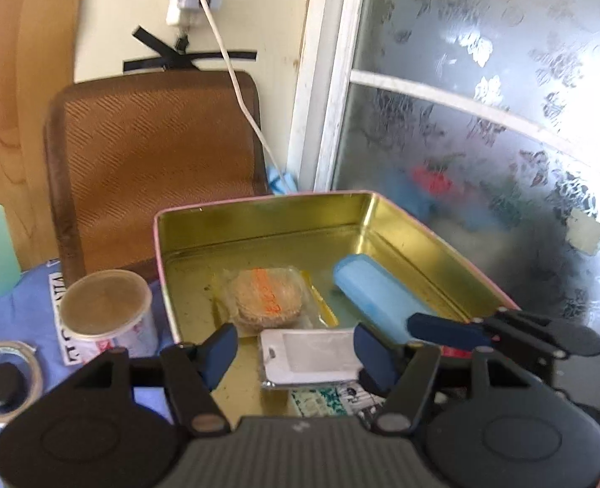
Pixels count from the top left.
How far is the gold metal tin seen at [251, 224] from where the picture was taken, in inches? approximately 15.1 inches
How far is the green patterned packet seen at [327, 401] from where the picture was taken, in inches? approximately 8.1 inches
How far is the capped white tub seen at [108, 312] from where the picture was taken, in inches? approximately 8.2 inches
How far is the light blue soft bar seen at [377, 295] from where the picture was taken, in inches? approximately 12.0 inches
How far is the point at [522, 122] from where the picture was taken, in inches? approximately 13.1 inches
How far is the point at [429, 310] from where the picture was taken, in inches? approximately 11.7 inches
